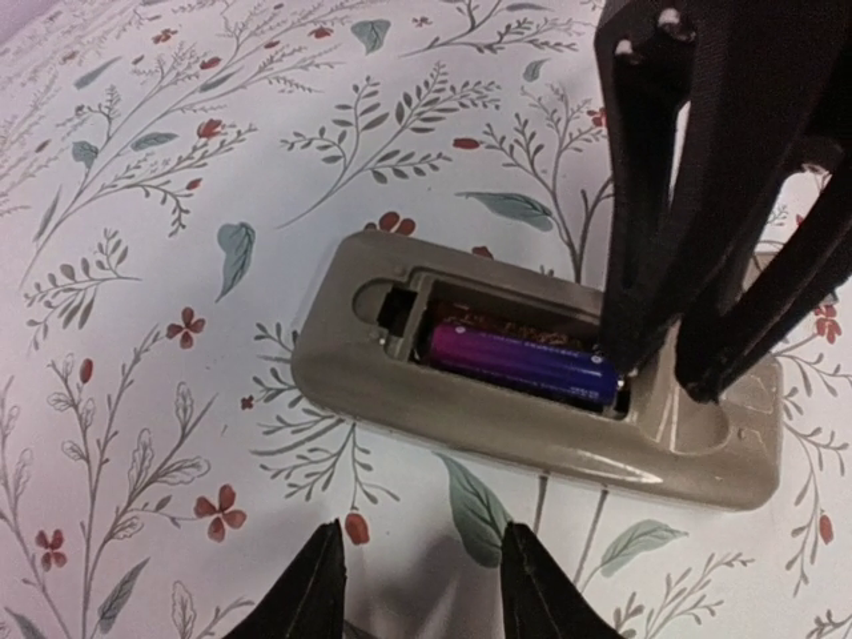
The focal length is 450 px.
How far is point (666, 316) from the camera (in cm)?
7.0
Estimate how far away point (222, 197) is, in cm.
14.3
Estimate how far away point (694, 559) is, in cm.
9.6
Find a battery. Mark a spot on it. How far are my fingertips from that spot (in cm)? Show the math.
Where the fingertips would meet: pixel (423, 543), depth ≈ 9.4 cm
Battery: pixel (510, 362), depth ≈ 9.6 cm
Ahead = object depth − fingertip depth = 9.6 − 9.4 = 0.2 cm
Right of the fingertips ≈ 1.9 cm
Down from the fingertips ≈ -4.1 cm
Straight-line distance = √(ahead² + right² + down²) = √(0.2² + 1.9² + (-4.1)²) = 4.5 cm
